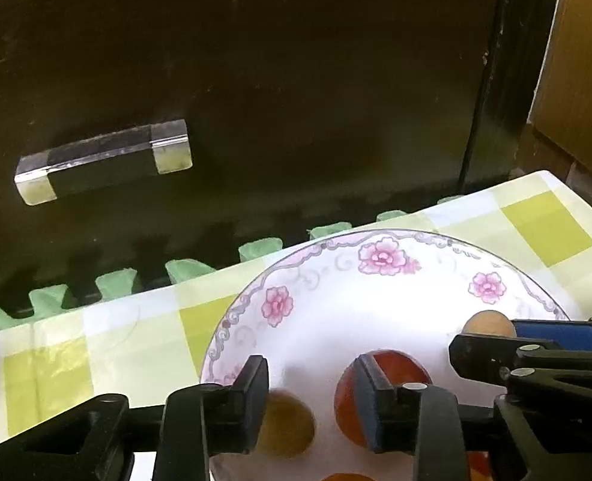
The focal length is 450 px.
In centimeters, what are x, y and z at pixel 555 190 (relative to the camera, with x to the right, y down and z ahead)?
(20.2, -4.2, 30.9)

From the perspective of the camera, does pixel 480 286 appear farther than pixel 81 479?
Yes

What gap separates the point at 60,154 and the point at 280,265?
0.12m

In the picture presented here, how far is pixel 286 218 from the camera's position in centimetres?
28.2

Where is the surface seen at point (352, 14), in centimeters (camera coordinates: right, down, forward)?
(2.8, -11.5, 20.6)

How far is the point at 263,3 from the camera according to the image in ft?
0.63

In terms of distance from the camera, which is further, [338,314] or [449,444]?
[338,314]

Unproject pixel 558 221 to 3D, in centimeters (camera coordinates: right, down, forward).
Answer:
(19.1, -1.6, 29.0)

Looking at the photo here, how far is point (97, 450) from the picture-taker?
72 millimetres

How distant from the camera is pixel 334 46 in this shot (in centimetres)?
21.6

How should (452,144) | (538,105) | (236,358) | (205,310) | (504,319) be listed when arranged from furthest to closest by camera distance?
(538,105), (452,144), (205,310), (236,358), (504,319)

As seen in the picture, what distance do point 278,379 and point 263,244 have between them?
10.0 cm

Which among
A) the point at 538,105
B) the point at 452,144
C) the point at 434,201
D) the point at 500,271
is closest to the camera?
the point at 500,271

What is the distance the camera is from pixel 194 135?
22.6 cm

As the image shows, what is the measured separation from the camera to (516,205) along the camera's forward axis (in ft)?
0.98

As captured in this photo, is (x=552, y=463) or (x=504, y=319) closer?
(x=552, y=463)

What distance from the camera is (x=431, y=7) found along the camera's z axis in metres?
0.21

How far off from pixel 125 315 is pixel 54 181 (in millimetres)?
88

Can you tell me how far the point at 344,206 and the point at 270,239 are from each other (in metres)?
0.05

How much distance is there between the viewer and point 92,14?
168 millimetres

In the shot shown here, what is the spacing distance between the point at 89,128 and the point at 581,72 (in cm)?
80.9

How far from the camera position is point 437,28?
0.733 ft

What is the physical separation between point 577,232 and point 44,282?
0.37 m
